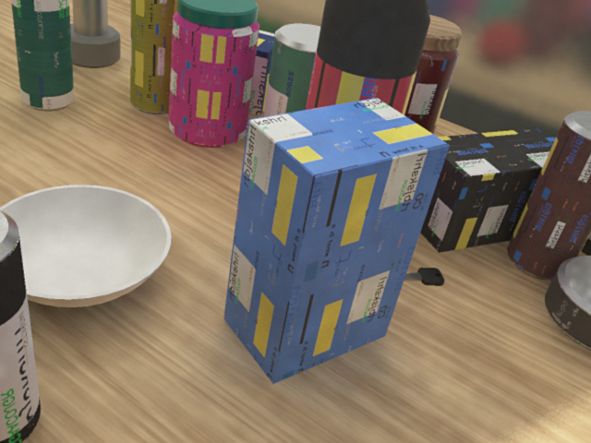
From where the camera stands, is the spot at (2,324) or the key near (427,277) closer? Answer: spot at (2,324)
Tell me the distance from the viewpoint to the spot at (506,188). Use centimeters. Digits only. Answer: 53.0
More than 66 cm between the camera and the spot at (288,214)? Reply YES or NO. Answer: NO
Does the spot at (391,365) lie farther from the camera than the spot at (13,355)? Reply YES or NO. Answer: YES
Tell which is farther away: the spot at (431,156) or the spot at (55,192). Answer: spot at (55,192)
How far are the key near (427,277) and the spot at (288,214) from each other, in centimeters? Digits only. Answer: 20.8
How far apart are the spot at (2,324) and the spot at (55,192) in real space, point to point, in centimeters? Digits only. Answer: 21.4
